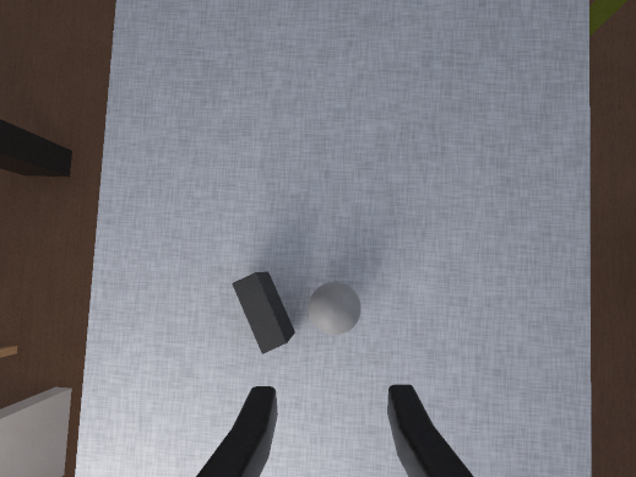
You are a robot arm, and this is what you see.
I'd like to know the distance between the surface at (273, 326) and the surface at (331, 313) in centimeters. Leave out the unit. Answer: 7.3
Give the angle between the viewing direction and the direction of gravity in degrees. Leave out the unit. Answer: 8
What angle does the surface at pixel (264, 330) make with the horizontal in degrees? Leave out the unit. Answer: 0
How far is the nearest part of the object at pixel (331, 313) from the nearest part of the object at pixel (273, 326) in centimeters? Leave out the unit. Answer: 3.4
